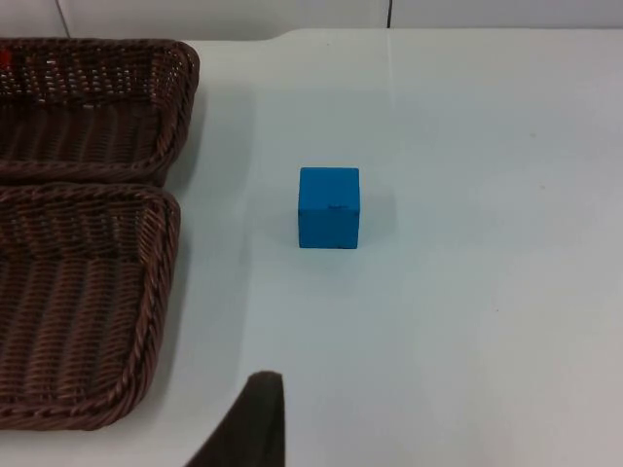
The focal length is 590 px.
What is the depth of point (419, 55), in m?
0.684
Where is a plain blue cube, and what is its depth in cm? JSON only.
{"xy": [327, 190], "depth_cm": 47.5}
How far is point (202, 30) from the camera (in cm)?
73.4
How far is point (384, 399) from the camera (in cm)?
41.0
